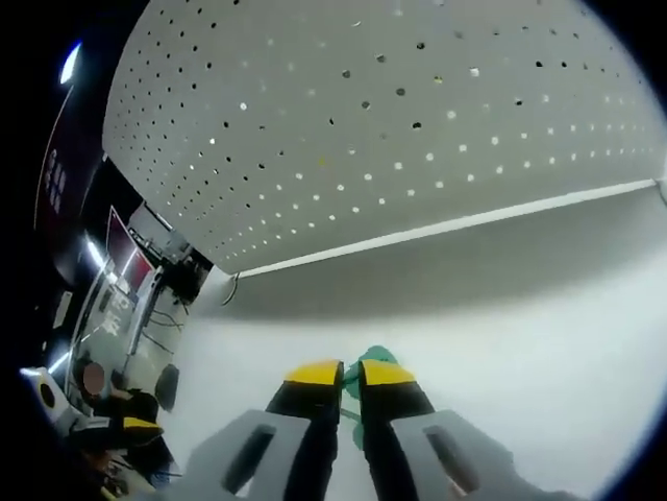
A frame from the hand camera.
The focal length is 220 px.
Q: distance from camera to the surface at 276,433?
(A) 0.5 cm
(B) 4.6 cm
(C) 2.2 cm
(D) 1.1 cm
A: (B)
Q: Depth check: is the surface at 192,314 in front of the surface at 458,402 from the camera's point of view?
(A) Yes
(B) No
A: (B)
Q: the depth at the surface at 426,222?
(A) 18.9 cm
(B) 40.0 cm
A: (A)
Q: Quick one: the surface at 434,309 or the surface at 236,403, which is farther out from the camera?
(A) the surface at 236,403
(B) the surface at 434,309
A: (A)
Q: Tell me how far into the scene the surface at 256,350 sits, measured from the camera.
(A) 34.9 cm
(B) 22.4 cm
A: (B)
Q: Kindly provide the distance between the surface at 458,402 and the surface at 426,222.
(A) 22.9 cm
(B) 14.8 cm
A: (B)
Q: Estimate the real-world distance between the surface at 276,433 and the surface at 434,309.
(A) 46.9 cm
(B) 13.6 cm
(C) 25.3 cm
A: (B)
Q: Estimate, in the real 3D scene, the distance from the surface at 256,350 to the surface at 236,403.
(A) 15.2 cm
(B) 7.3 cm
(C) 3.5 cm
A: (B)
